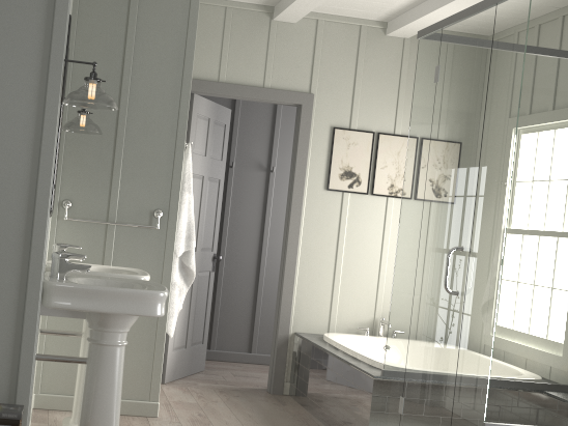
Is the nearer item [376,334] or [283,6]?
[283,6]

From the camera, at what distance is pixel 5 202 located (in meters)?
3.52

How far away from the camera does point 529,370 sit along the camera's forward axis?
397cm

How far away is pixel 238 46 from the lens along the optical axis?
259 inches

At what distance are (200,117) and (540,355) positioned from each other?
11.4ft

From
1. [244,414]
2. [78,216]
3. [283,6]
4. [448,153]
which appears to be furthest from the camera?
[283,6]

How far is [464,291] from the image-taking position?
4237 mm

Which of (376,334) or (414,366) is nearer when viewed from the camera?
(414,366)

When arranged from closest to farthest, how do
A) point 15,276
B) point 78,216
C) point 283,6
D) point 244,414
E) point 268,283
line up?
point 15,276, point 78,216, point 244,414, point 283,6, point 268,283

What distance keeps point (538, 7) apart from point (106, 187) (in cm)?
262

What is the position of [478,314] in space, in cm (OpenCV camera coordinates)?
(84, 44, 409)

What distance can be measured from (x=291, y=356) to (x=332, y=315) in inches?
16.5

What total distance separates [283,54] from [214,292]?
2284 millimetres

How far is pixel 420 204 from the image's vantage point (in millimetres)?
4845

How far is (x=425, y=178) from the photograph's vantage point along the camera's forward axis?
4818mm

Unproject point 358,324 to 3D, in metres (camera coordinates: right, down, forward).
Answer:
(0.54, 0.82, 6.82)

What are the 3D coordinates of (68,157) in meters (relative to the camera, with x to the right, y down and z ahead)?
(-1.26, -0.33, 5.30)

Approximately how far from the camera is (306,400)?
20.5ft

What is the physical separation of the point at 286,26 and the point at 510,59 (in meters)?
2.85

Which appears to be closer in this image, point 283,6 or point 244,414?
point 244,414

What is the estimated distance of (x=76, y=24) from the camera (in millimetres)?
5290

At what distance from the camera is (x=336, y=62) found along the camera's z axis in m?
6.75

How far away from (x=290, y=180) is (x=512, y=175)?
2.92 meters
